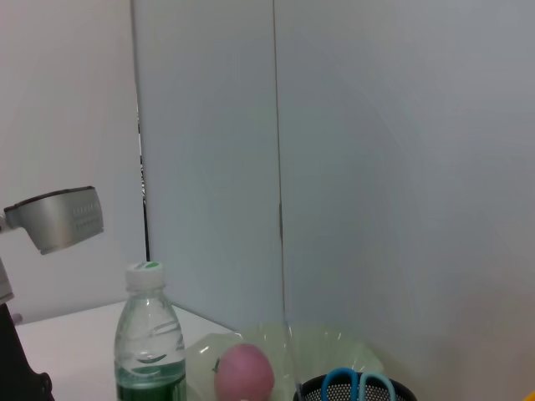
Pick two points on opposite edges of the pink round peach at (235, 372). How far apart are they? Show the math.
Real size: about 6.1 cm
Opposite edges: (216, 372), (272, 372)
Size in pixels = 272 - 216 = 56 px
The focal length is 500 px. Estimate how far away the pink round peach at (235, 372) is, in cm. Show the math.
Depth = focal length * real size / size in pixels = 500 * 6.1 / 56 = 54.5 cm
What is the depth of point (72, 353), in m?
0.72
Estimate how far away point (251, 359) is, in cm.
53.7
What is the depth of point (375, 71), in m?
0.52
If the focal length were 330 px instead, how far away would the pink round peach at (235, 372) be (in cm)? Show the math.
Depth = focal length * real size / size in pixels = 330 * 6.1 / 56 = 35.9 cm
